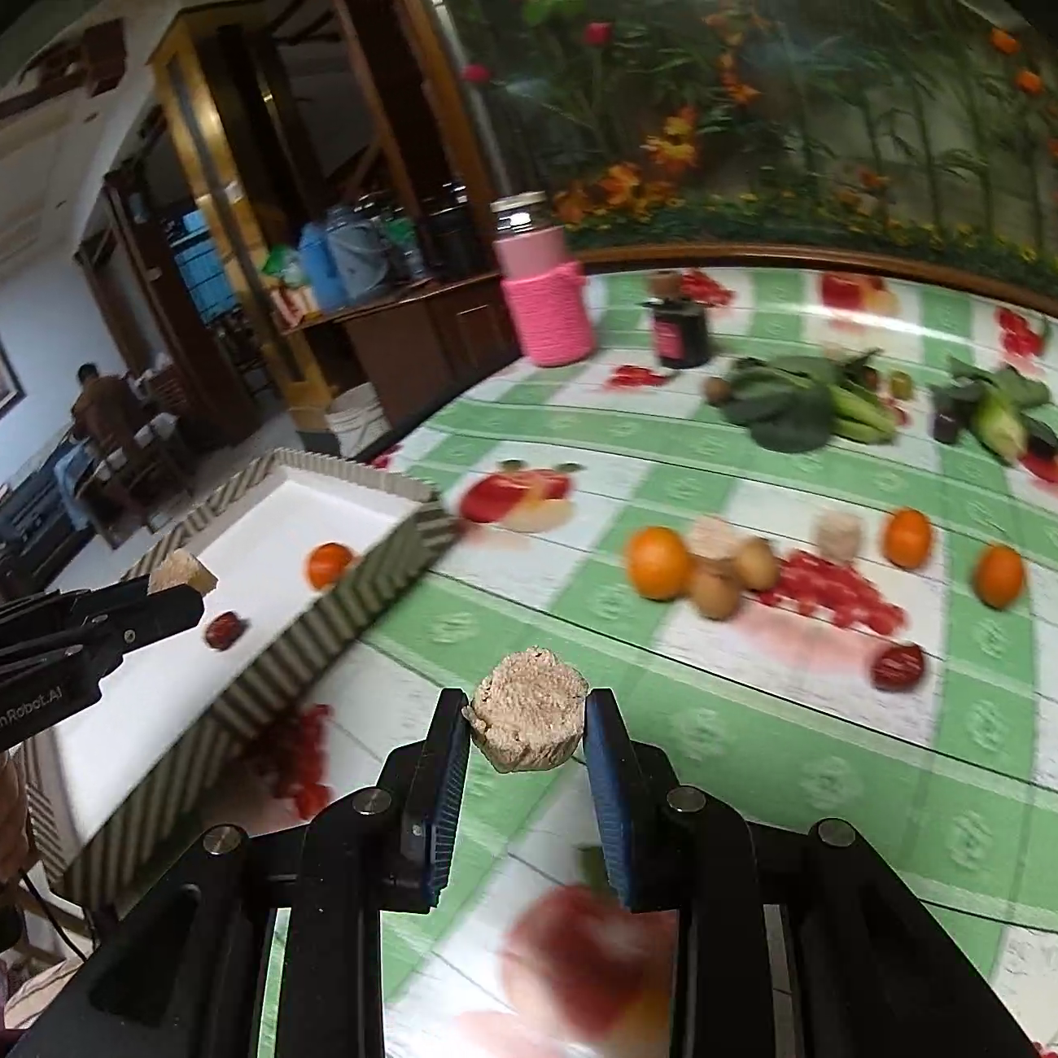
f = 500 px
Q1. What's the 3D distance the red date at (899, 666) to the pale crumbly puck at (523, 714)?
A1. 15.8 centimetres

Q2. teleop here, will the orange at (659, 563) fit between the pads at 5.3 centimetres open? Yes or no?
A2. yes

Q3. The pale crumbly puck at (523, 714) width?
A3. 3.0 centimetres

Q4. Could you estimate how far the red date at (899, 666) is from the camera?
A4. 15.7 centimetres

